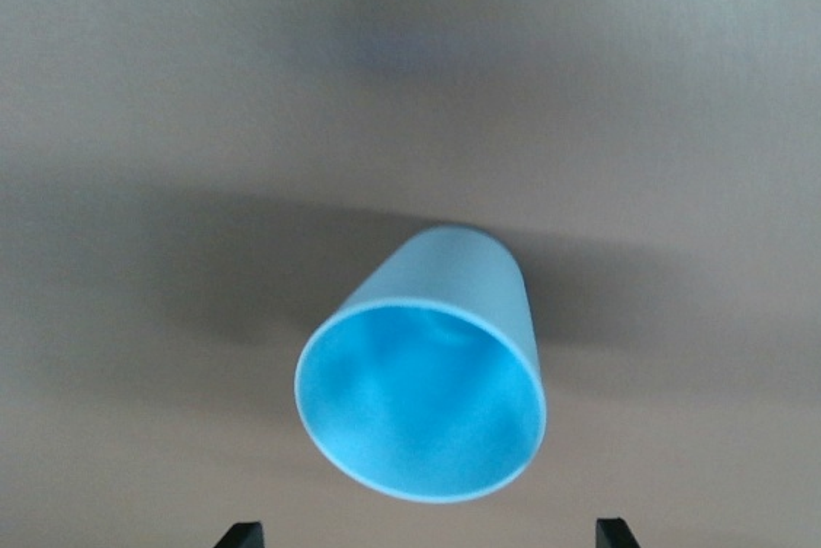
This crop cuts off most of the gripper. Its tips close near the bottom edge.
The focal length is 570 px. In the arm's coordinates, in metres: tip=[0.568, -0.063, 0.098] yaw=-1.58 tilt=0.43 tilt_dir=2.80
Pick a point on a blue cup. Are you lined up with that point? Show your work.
Blue cup: pixel (418, 388)
Where the gripper would land: (457, 421)
Gap right in the image ≈ -0.018 m
Gap up in the image ≈ -0.001 m
Image right, in the arm's axes = (cos(yaw), sin(yaw)) = (cos(-1.58), sin(-1.58)) = (-0.009, -1.000)
Image up, in the arm's axes = (-sin(yaw), cos(yaw)) = (1.000, -0.009)
Move = gap right × image right + gap up × image up = -0.018 × (-0.009, -1.000) + (-0.001) × (1.000, -0.009) = (-0.001, 0.018) m
New position = tip + move = (0.568, -0.063) + (-0.001, 0.018) = (0.567, -0.045) m
Length of the move = √((-0.001)² + 0.018²) = 0.018 m
Lined up (within 0.02 m)? 0.018 < 0.02, so yes
